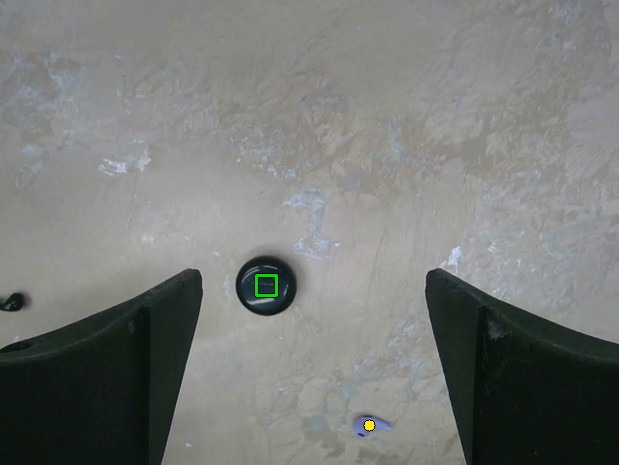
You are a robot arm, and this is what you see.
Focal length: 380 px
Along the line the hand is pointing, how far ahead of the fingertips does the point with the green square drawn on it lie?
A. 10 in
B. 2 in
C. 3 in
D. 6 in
C
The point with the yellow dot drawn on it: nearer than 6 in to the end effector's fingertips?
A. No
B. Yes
A
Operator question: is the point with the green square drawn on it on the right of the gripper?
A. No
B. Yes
A
